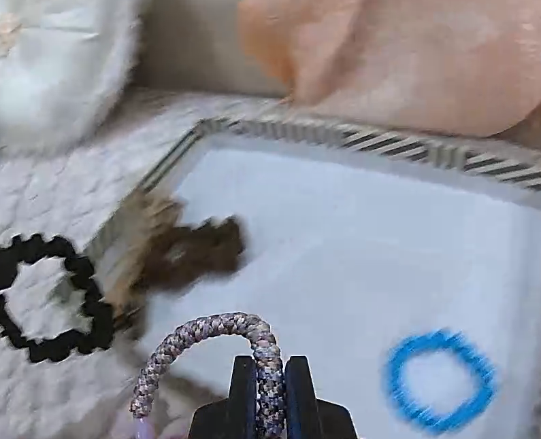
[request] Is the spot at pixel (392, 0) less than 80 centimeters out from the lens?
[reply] Yep
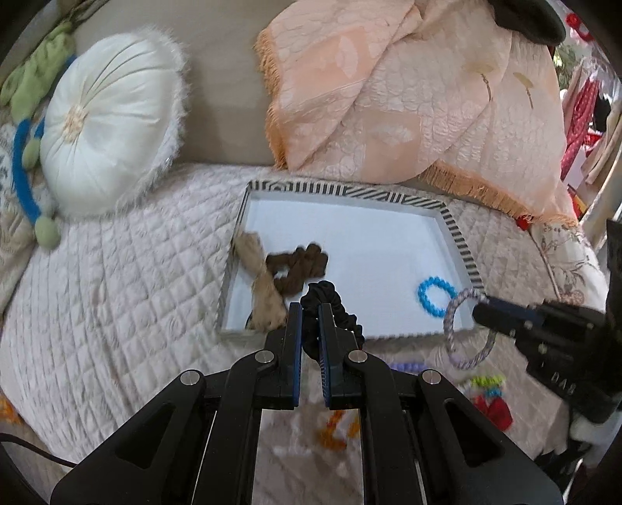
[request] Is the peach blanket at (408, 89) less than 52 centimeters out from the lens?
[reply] Yep
